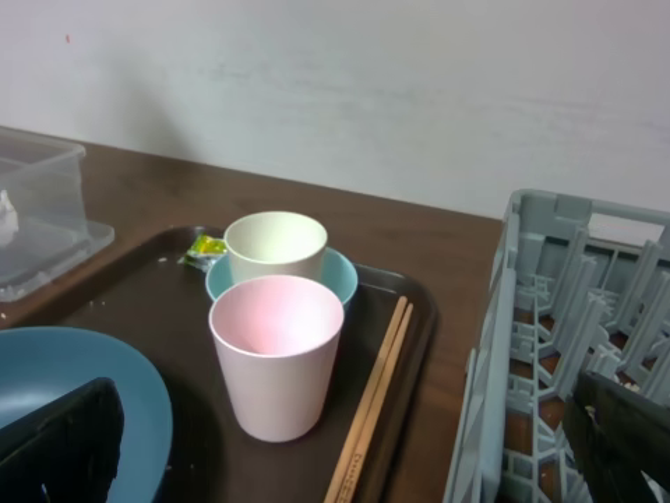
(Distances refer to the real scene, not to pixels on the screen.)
**Question:** How far is it from point (663, 450) over to point (246, 384)?
**Answer:** About 20.6 centimetres.

**Question:** How far is it from point (578, 257) over to point (574, 347)?
**Answer:** About 12.7 centimetres.

**Question:** How far is it from point (154, 155) over to point (390, 377)?
**Answer:** About 58.6 centimetres.

